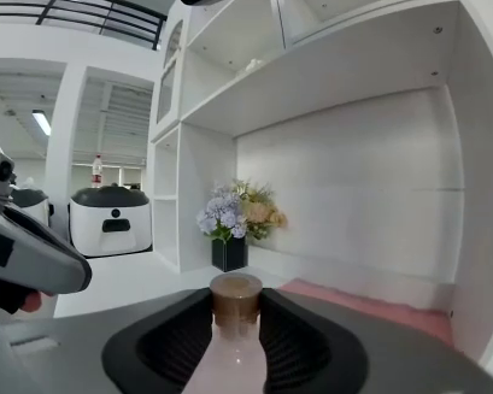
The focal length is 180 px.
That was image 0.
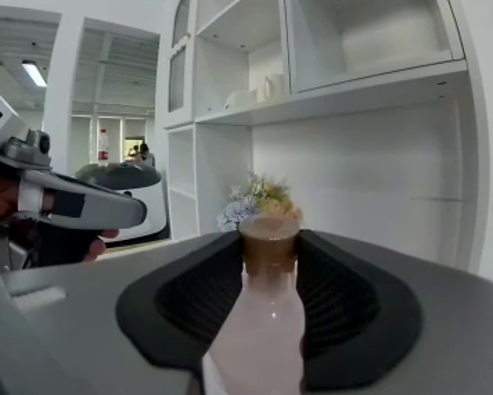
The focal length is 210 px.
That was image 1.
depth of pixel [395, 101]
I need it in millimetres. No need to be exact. ~343mm.
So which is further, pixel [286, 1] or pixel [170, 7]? Pixel [170, 7].
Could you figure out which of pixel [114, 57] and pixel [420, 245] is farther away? Pixel [114, 57].
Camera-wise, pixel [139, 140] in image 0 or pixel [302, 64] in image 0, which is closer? Pixel [302, 64] in image 0.
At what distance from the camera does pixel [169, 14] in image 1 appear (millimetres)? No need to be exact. ~1378mm.
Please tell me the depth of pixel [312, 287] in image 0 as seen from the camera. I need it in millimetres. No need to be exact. ~427mm.
